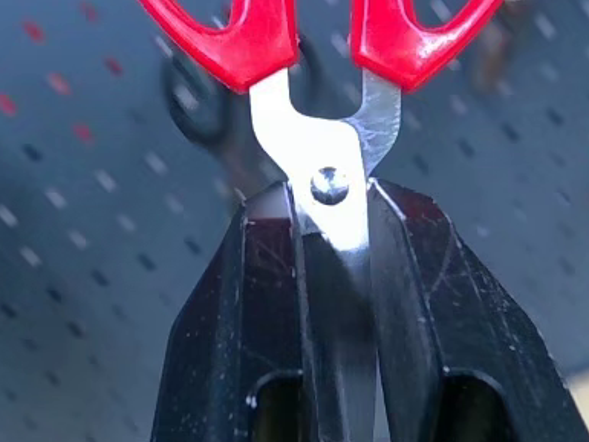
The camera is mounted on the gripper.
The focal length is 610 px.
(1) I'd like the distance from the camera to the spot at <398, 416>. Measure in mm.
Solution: 76 millimeters
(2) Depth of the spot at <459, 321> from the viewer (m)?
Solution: 0.068 meters
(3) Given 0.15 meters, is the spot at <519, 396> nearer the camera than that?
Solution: Yes
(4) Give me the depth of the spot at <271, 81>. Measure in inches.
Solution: 3.9 inches
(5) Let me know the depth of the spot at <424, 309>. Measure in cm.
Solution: 7.0 centimeters
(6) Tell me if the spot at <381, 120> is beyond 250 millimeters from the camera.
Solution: No
